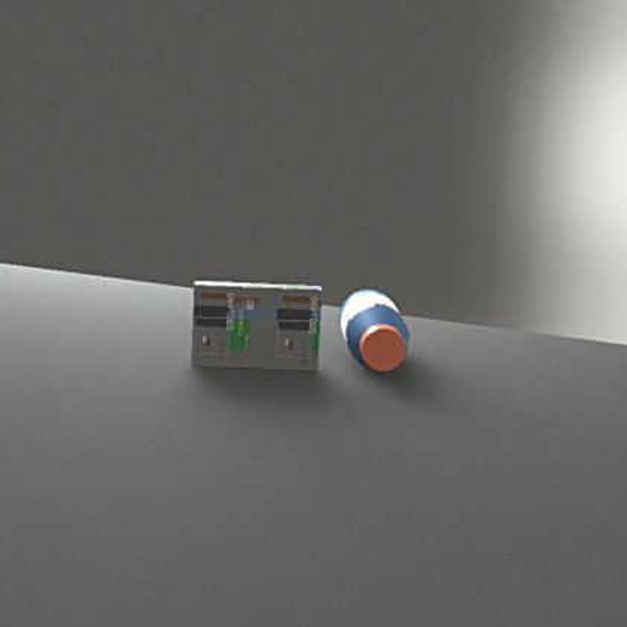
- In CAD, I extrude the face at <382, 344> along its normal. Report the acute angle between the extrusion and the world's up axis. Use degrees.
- 90 deg
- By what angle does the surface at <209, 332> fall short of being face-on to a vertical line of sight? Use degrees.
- 90 deg
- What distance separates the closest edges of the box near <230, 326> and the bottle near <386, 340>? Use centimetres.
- 2.1 centimeters
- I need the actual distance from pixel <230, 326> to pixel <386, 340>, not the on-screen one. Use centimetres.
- 10.9 centimeters
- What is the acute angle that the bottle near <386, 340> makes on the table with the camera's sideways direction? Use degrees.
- 87 deg
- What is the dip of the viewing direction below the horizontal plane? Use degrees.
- 10 deg
